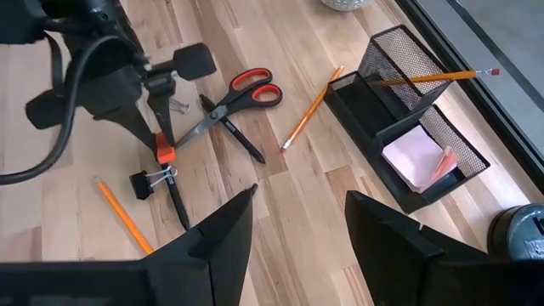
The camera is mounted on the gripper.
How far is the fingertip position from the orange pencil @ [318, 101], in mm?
321 mm.
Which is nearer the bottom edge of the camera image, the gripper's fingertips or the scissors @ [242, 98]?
The gripper's fingertips.
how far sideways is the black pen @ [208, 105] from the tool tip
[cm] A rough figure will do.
11 cm to the left.
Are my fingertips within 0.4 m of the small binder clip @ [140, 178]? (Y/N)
Y.
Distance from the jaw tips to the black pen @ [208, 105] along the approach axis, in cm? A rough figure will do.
30 cm.
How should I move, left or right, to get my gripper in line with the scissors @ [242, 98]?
Left.
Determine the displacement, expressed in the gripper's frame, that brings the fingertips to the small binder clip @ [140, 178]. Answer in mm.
180 mm to the left, then 93 mm down, then 212 mm forward.
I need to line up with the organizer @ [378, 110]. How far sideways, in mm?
130 mm to the right.
